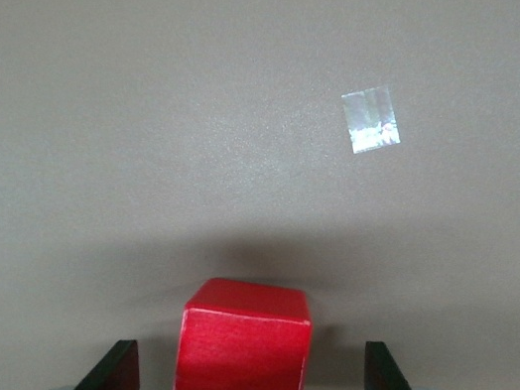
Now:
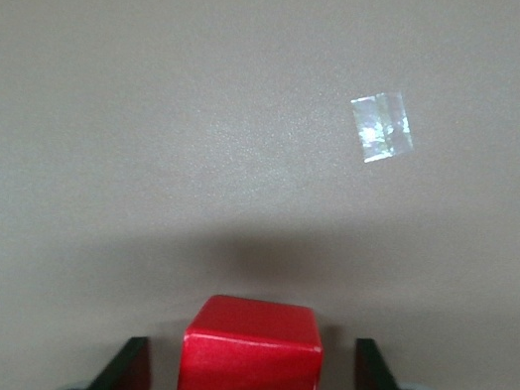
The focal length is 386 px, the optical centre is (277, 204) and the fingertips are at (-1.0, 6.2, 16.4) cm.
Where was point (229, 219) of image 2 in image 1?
[226, 207]
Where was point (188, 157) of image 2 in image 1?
[187, 148]
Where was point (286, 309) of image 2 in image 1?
[280, 290]
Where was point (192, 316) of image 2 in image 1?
[190, 298]
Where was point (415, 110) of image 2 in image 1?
[401, 105]
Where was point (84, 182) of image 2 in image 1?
[90, 170]
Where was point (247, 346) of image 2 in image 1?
[242, 319]
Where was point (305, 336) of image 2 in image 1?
[296, 311]
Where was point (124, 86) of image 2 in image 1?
[128, 81]
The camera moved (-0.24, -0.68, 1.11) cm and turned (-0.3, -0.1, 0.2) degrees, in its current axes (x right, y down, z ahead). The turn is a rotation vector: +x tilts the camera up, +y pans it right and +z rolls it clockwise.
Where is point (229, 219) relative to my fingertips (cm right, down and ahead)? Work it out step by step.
Same point in image 1: (226, 207)
Lens distortion: small
With the camera's turn undone = (226, 207) rotated by (0.3, 0.1, -0.2) degrees = (227, 205)
Disparity in y = 205 − 219 = -14 px
Pixels from centre = 205 − 204 = 1 px
Depth = (focal length × move down − pixels from centre × move ahead) / disparity = (386 × (-0.68) − 1 × 1.11) / (-14) = (-262.48 − 1.11) / (-14) = -263.59 / (-14) = 18.8 cm
Right of the camera = (x − centre x) × depth / focal length = (229 − 277) × 18.8 / 386 = -2.3 cm
Down from the camera = (y − centre y) × depth / focal length = (219 − 204) × 18.8 / 386 = 0.7 cm
Offset = (right, down, depth) − fingertips = (-2.3, 0.7, 18.8) − (-1.0, 6.2, 16.4) = (-1.3, -5.5, 2.4) cm
Between the fingers? no
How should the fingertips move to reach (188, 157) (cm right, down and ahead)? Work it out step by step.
Same point in image 1: (187, 148)
Lens distortion: small
With the camera's turn undone = (187, 148) rotated by (0.3, 0.1, -0.2) degrees = (187, 146)
Disparity in y = 146 − 157 = -11 px
Pixels from centre = 146 − 204 = -58 px
Depth = (focal length × move down − pixels from centre × move ahead) / disparity = (386 × (-0.68) − (-58) × 1.11) / (-11) = (-262.48 − (-64.38)) / (-11) = -198.1 / (-11) = 18.0 cm
Right of the camera = (x − centre x) × depth / focal length = (188 − 277) × 18.0 / 386 = -4.2 cm
Down from the camera = (y − centre y) × depth / focal length = (157 − 204) × 18.0 / 386 = -2.2 cm
Offset = (right, down, depth) − fingertips = (-4.2, -2.2, 18.0) − (-1.0, 6.2, 16.4) = (-3.2, -8.4, 1.6) cm
Between the fingers? no
